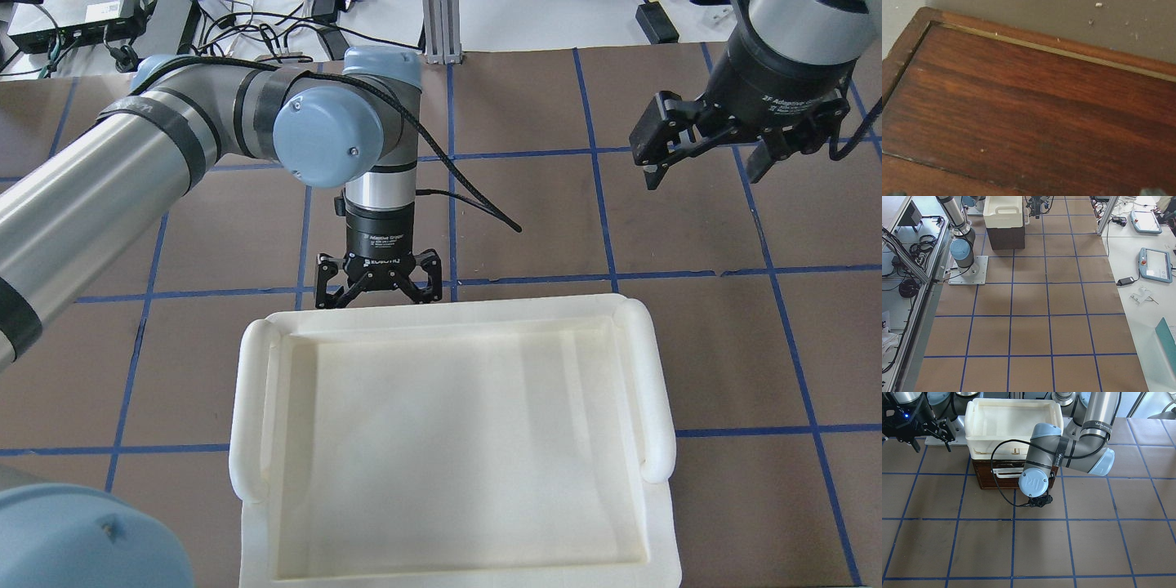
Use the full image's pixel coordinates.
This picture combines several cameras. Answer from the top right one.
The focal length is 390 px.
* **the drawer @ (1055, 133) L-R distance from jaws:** right by 2 cm
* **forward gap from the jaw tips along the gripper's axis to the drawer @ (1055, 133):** 5 cm
